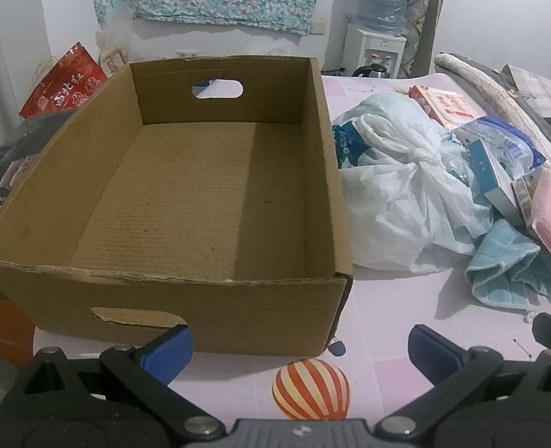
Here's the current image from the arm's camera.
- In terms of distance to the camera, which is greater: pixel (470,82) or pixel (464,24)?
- Pixel (464,24).
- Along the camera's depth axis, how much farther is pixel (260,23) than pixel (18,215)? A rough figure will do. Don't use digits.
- Fifty-five inches.
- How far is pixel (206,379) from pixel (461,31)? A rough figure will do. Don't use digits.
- Eighty-nine inches.
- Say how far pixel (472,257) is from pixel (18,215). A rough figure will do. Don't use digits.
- Eighteen inches.
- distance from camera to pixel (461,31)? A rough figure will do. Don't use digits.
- Sixty-three inches.
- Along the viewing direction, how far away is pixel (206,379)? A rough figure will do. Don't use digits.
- Ten inches.
